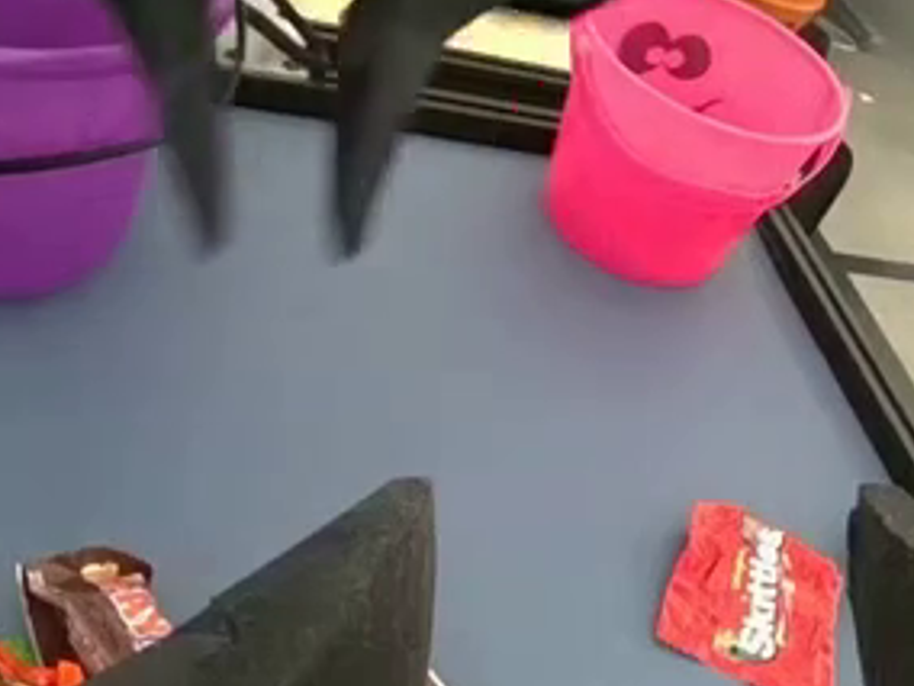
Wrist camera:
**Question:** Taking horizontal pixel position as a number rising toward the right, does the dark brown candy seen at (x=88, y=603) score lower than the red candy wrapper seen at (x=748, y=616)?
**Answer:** yes

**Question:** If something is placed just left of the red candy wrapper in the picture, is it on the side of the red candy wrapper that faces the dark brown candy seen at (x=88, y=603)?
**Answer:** yes

